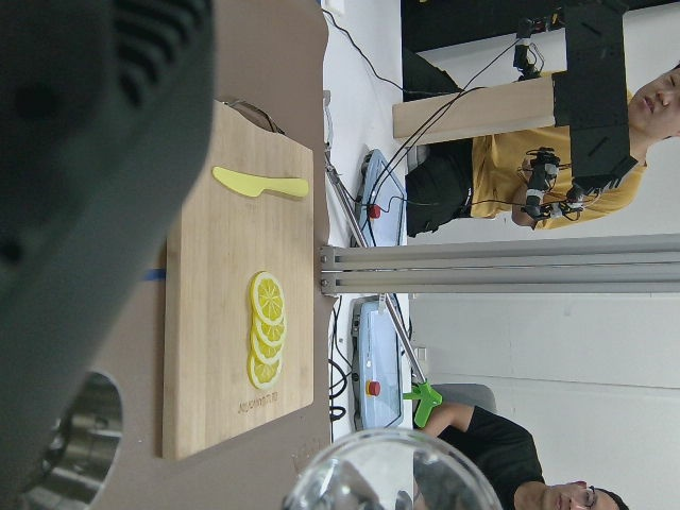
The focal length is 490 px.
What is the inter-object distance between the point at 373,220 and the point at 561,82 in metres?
0.554

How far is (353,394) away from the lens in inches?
39.63

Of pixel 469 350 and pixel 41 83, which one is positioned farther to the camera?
pixel 469 350

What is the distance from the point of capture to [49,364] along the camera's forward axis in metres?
0.064

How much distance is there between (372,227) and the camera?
3.478ft

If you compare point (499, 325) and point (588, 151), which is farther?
point (499, 325)

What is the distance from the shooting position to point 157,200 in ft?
0.224

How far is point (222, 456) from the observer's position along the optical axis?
1.614ft

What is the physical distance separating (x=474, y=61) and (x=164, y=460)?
2.491m

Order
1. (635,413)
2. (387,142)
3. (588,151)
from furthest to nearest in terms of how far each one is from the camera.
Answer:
(635,413)
(387,142)
(588,151)

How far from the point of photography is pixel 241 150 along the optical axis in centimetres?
51.2

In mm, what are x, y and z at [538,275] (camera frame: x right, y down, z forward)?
(227, 26, 566)

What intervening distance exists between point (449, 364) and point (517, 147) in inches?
52.64

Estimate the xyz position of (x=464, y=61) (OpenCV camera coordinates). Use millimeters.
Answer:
(628, -977, 2496)

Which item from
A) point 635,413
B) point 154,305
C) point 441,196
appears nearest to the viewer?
point 154,305

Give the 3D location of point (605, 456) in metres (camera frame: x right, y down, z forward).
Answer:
(1.204, 0.928, 2.236)

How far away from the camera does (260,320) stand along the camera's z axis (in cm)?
51.3

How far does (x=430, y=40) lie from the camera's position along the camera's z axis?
96.00 inches

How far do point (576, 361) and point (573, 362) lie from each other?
0.049 feet

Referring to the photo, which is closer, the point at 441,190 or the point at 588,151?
the point at 588,151

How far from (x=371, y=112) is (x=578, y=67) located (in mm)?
484

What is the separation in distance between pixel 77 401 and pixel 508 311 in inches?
96.73

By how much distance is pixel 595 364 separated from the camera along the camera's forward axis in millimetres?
2257
